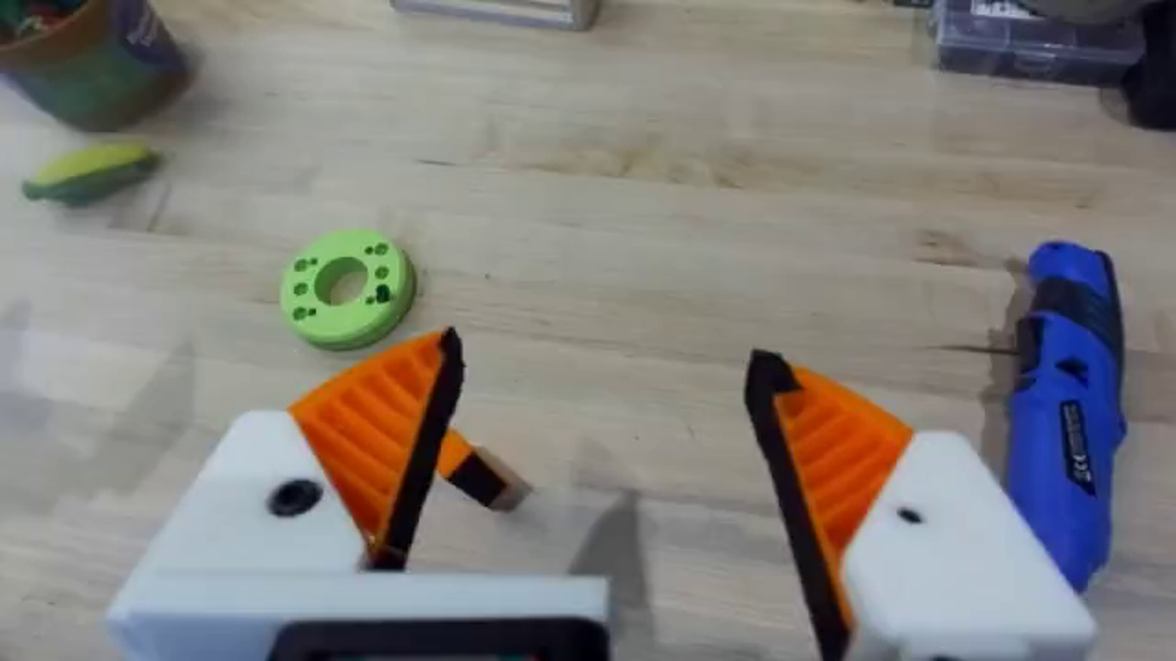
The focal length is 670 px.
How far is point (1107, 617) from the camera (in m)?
0.34
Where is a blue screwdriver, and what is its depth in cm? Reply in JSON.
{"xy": [1072, 404], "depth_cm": 35.2}
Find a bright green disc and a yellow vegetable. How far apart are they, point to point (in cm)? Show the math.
Bright green disc: at (346, 291), depth ≈ 47.7 cm
Yellow vegetable: at (87, 173), depth ≈ 51.6 cm
Difference in the image plane ≈ 23.3 cm
Depth difference = 51.6 - 47.7 = 3.9 cm
Distance = √(difference in the image plane² + depth difference²) = √(23.3² + 3.9²) = 23.6 cm
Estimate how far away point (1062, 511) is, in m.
0.33
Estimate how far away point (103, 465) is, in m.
0.44
